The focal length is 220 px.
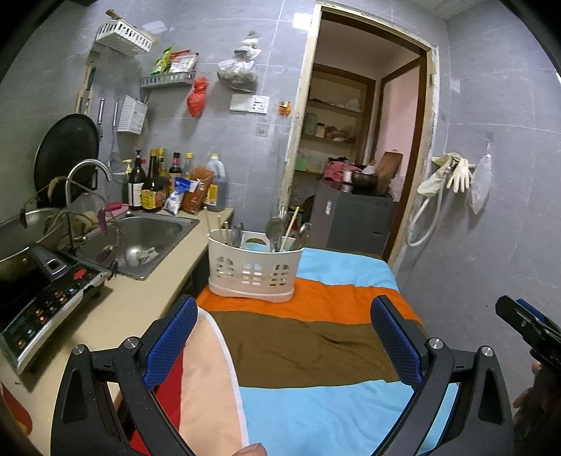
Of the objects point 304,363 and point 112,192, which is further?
point 112,192

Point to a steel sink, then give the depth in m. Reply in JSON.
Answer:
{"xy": [147, 242], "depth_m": 0.773}

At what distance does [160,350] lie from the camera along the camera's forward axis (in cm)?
6.7

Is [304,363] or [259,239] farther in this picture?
[259,239]

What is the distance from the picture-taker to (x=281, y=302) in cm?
45.2

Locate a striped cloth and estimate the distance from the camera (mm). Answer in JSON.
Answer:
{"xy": [309, 347], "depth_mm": 336}

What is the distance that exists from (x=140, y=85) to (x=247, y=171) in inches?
28.50

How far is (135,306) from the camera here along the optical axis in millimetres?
331

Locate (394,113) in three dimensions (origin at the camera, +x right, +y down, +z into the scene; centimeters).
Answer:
(100.4, -109.6, 149.6)

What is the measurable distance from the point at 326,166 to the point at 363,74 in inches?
47.15

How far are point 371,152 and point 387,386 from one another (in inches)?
86.53

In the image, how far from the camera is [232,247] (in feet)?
1.260

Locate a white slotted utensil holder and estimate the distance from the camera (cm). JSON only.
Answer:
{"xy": [253, 272], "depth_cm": 40.8}

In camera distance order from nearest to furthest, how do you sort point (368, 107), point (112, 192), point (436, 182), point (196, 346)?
point (196, 346) → point (112, 192) → point (436, 182) → point (368, 107)

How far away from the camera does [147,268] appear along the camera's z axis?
447mm

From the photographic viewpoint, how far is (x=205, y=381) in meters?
0.243

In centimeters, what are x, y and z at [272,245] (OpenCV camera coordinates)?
(-1.9, 1.7, 44.8)

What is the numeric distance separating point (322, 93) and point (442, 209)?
180.3cm

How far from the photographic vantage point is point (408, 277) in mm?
1157

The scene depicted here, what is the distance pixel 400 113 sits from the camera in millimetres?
1403

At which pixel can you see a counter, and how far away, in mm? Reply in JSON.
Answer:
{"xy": [133, 309], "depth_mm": 324}
